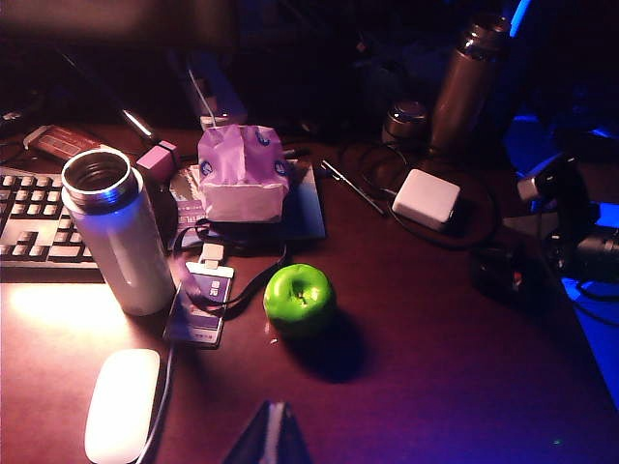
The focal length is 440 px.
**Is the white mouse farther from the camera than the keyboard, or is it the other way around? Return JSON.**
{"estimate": "keyboard"}

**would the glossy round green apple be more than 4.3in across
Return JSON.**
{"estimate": false}

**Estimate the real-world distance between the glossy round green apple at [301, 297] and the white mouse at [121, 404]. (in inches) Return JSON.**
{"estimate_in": 8.1}

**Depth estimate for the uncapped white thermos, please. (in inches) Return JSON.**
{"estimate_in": 15.6}

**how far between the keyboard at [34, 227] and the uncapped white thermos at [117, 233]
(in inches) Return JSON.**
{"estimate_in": 8.9}

